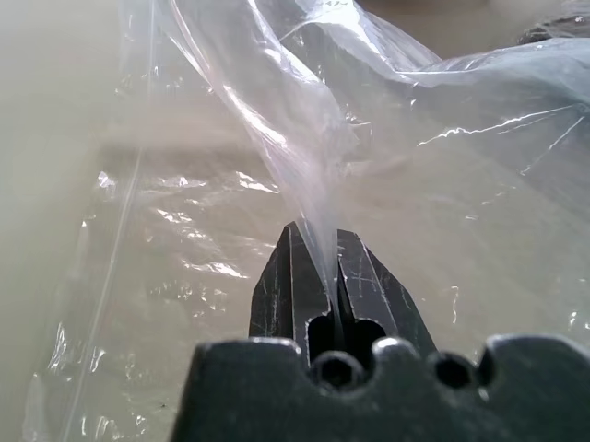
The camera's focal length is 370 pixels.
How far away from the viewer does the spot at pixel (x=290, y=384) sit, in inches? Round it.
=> 2
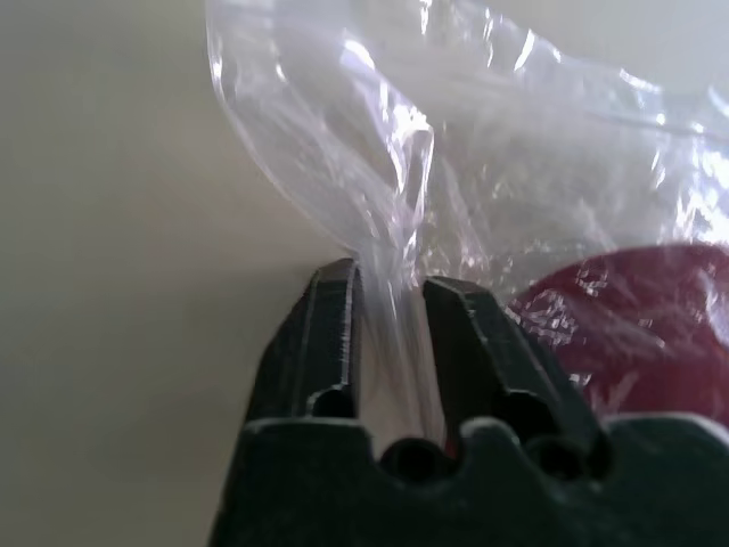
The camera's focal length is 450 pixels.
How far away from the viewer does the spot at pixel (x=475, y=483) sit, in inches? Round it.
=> 2
